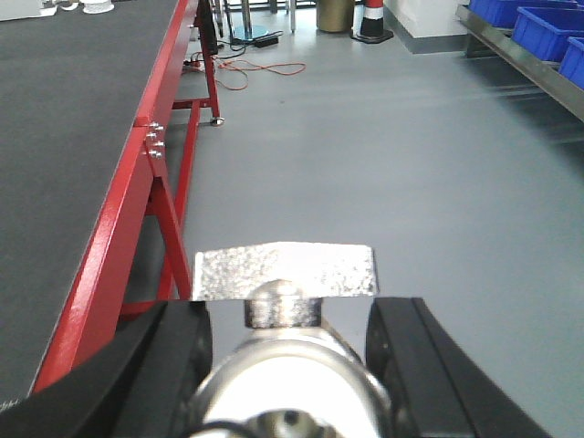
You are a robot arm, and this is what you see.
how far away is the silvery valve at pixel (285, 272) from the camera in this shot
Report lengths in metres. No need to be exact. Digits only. 0.1
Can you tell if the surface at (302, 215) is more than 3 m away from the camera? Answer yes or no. No.
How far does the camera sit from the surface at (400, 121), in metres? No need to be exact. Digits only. 2.4
